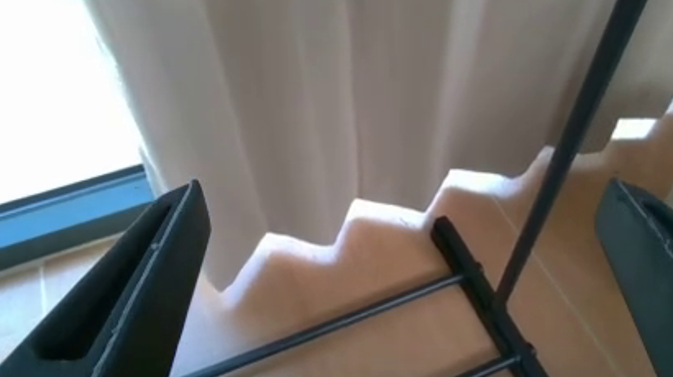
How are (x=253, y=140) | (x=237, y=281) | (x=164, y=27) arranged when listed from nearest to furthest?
(x=164, y=27) → (x=253, y=140) → (x=237, y=281)

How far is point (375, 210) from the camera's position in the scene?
1048mm

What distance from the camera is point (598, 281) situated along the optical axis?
36.42 inches

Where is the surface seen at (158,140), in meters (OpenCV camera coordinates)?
(-0.207, -0.056, 0.640)

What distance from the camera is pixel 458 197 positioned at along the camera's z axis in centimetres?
105.9

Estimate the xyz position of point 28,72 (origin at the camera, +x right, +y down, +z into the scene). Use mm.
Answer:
(-464, -174, 842)

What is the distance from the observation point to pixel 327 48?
69.0 cm

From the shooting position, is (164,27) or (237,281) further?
(237,281)

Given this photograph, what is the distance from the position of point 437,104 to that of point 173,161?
1.287ft

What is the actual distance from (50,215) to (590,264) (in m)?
0.976

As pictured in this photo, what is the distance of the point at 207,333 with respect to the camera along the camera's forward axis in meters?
0.892

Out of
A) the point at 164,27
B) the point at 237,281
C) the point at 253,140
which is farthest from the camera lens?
the point at 237,281

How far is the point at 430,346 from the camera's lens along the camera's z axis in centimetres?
86.2

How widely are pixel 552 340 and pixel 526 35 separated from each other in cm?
49.5

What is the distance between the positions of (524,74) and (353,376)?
0.559m

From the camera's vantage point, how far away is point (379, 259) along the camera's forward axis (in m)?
0.975

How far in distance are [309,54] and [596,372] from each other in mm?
663

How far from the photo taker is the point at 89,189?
99.5 cm

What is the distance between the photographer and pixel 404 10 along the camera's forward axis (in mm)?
701

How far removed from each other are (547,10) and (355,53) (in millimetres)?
290

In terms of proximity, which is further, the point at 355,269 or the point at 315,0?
the point at 355,269

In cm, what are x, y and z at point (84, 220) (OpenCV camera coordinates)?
(-43.9, 5.8, 95.6)

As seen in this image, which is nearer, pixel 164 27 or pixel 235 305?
pixel 164 27
